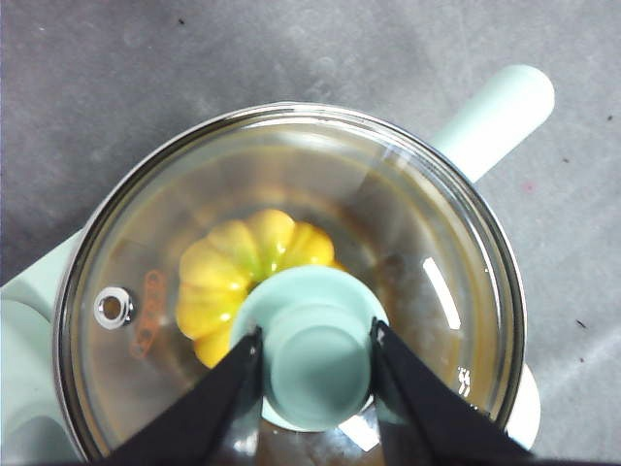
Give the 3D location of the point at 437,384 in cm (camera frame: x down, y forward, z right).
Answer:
(3.0, 8.8, 2.4)

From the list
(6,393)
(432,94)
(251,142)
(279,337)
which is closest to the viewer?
(279,337)

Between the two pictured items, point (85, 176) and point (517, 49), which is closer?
point (85, 176)

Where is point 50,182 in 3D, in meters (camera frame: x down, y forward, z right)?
(-0.032, 0.278, -0.167)

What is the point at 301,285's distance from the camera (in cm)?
11.1

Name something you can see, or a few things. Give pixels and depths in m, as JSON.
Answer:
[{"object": "lid", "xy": [388, 223], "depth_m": 0.169}, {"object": "yellow pumpkin", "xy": [234, 273], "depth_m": 0.169}]

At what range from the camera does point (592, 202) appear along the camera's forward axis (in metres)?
0.337

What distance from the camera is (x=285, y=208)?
0.562ft

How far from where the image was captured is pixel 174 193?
0.157 m

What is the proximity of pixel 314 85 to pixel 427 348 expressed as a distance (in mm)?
208

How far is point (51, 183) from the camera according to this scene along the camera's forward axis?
0.278m

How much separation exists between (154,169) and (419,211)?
0.315 feet

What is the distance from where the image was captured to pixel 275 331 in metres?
0.102

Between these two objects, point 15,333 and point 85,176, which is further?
point 85,176

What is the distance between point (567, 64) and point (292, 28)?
8.28 inches

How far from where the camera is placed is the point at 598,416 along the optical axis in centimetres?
33.0

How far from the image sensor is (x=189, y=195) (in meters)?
0.160

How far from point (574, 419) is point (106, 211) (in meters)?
0.348
